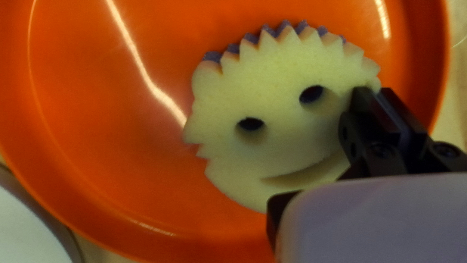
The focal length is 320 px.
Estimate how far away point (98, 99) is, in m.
0.197
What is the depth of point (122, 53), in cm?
18.6
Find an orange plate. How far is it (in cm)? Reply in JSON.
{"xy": [99, 16], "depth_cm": 17.7}
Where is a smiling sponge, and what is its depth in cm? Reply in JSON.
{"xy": [273, 86], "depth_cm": 15.1}
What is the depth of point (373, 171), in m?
0.102
